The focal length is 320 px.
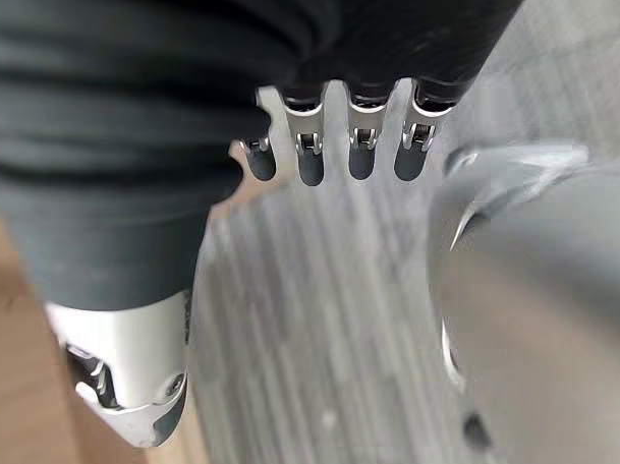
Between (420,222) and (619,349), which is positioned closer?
(619,349)

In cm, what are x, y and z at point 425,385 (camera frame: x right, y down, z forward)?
(21.9, 29.3, 60.9)

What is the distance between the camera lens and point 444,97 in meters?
0.123

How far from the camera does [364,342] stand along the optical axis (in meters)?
0.648

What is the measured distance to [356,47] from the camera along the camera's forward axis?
74 mm

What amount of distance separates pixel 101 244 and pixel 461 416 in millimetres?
708

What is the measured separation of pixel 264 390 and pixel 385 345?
0.303 metres

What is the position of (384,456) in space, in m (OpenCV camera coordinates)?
(0.148, 0.449, 0.627)

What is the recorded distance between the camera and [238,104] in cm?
5.2

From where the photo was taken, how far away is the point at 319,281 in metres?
0.682

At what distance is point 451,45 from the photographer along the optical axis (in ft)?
0.244

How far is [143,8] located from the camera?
34 millimetres

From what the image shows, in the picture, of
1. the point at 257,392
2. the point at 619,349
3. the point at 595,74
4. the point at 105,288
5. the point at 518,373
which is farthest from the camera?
the point at 257,392

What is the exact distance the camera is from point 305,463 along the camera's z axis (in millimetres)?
682

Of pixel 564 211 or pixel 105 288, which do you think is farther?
pixel 564 211

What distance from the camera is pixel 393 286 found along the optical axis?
0.635 metres

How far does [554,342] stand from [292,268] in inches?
23.26

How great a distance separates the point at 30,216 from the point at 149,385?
0.049 meters

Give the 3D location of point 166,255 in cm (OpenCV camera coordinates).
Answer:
(-2.7, 0.5, 5.9)

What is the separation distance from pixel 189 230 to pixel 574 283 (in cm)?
14.2

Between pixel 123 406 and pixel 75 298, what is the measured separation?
3.5 cm

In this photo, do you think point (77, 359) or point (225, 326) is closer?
point (77, 359)

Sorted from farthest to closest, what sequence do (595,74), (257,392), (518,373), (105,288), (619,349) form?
(257,392) > (595,74) > (518,373) > (619,349) > (105,288)
